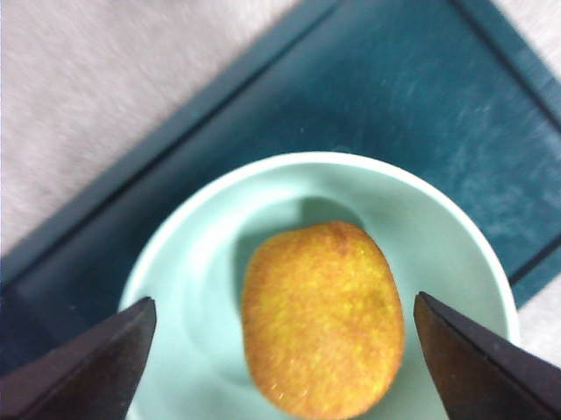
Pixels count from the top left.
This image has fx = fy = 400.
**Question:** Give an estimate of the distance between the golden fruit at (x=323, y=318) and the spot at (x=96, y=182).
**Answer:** about 11.6 centimeters

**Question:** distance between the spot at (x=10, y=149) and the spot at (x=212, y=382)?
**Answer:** about 13.7 centimeters

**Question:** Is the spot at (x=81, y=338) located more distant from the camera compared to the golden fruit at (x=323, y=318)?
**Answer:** no

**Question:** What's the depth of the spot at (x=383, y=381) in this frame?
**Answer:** about 13.3 centimeters

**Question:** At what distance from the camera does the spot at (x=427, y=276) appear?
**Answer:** about 16.8 centimeters

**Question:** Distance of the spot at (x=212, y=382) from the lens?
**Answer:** about 17.4 centimeters

